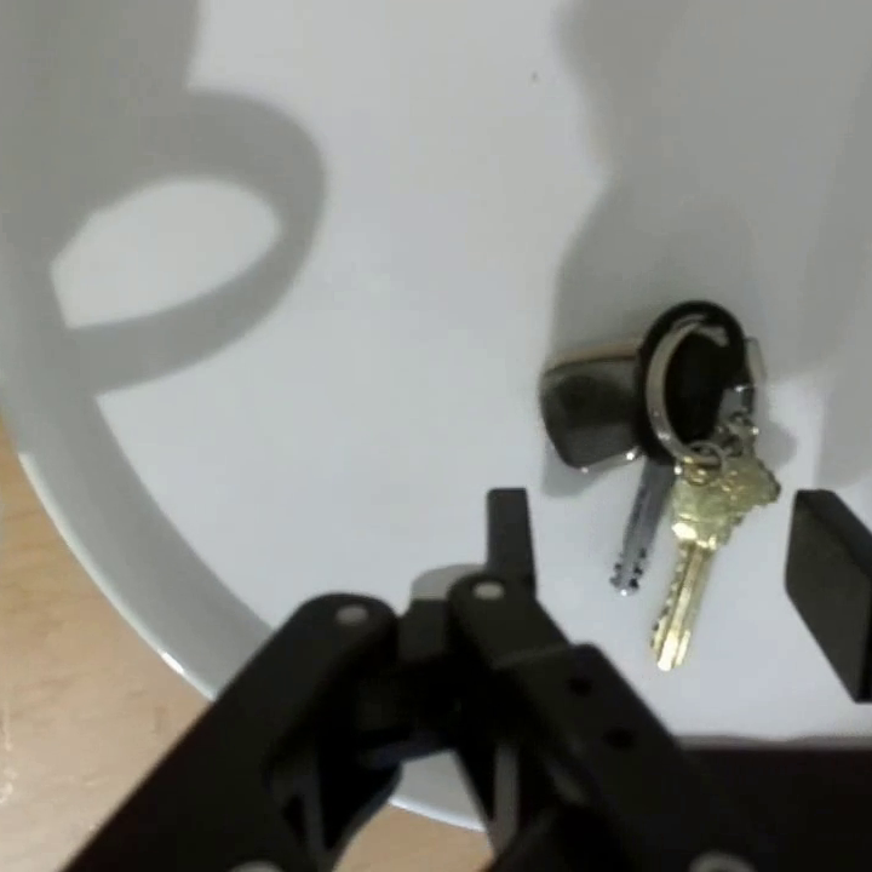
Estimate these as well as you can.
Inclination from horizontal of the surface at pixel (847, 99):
2 deg
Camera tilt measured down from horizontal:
82 deg
